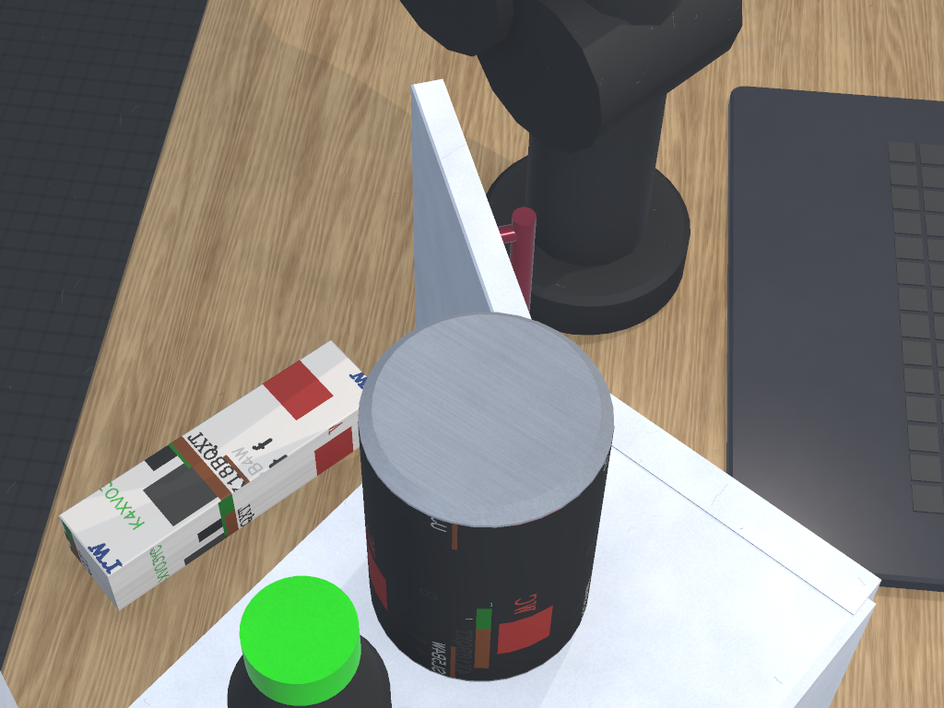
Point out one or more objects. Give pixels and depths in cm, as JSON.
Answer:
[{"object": "can", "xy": [483, 491], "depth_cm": 47.1}]

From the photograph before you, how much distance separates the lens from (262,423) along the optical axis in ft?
2.911

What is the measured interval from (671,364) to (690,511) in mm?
370

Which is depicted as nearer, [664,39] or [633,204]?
[664,39]

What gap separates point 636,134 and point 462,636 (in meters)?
0.412

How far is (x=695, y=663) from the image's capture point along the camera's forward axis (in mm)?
562

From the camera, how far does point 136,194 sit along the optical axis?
1.888m

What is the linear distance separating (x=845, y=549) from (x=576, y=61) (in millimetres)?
290

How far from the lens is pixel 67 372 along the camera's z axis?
174.6cm

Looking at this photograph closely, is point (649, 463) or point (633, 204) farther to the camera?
point (633, 204)

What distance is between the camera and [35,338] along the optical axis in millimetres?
1771

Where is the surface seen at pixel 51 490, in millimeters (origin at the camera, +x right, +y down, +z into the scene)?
(-413, 134, 1665)

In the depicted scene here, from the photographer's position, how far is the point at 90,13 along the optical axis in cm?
205.3

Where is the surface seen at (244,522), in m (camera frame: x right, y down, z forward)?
(-0.119, 0.088, 0.892)

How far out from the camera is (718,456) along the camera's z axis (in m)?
0.925

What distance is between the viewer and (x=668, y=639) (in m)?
0.566

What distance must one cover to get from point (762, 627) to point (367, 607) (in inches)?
5.23

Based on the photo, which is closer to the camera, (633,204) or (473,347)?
(473,347)
